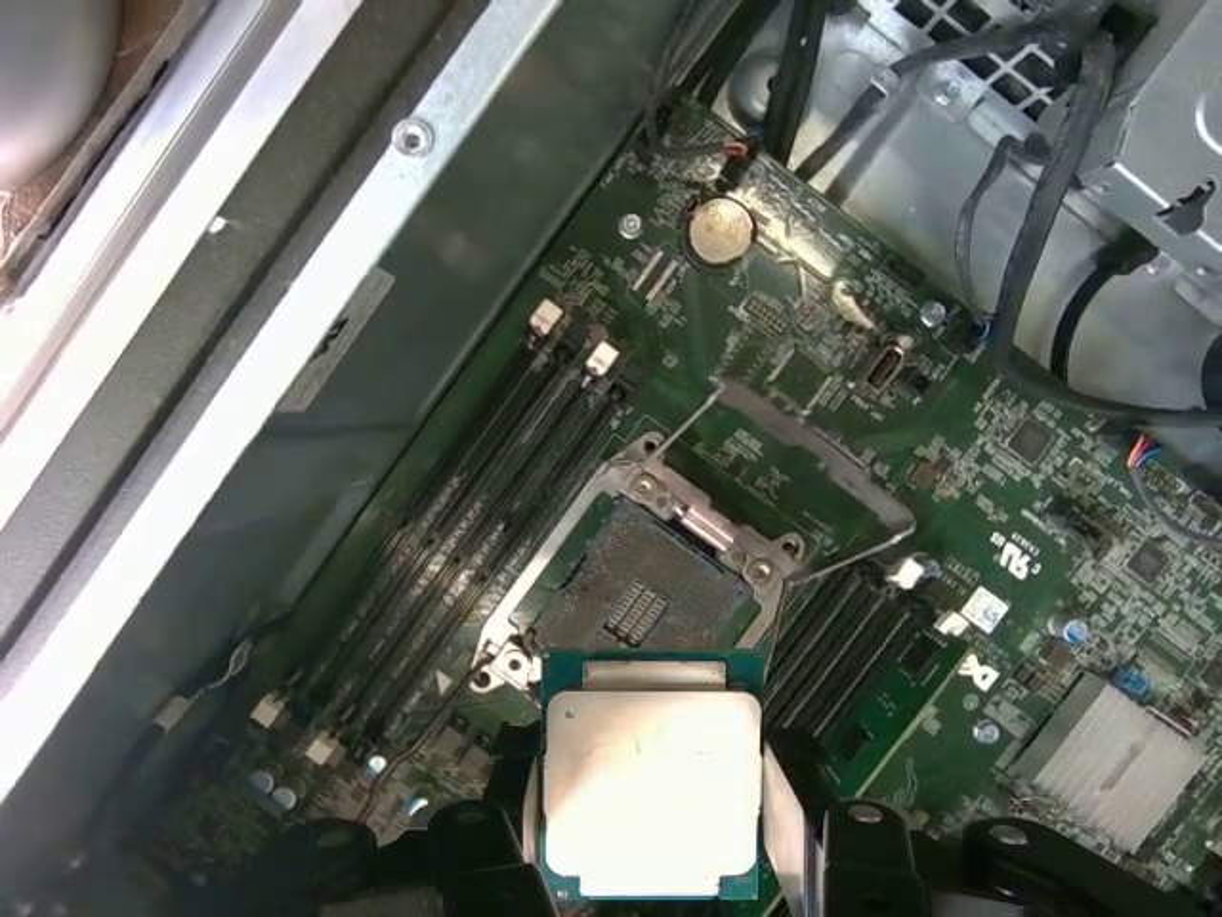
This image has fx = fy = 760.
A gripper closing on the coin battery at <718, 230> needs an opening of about 2.0 cm.
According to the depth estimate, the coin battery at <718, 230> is 23.5 cm from the camera.
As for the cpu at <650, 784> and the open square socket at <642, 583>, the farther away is the open square socket.
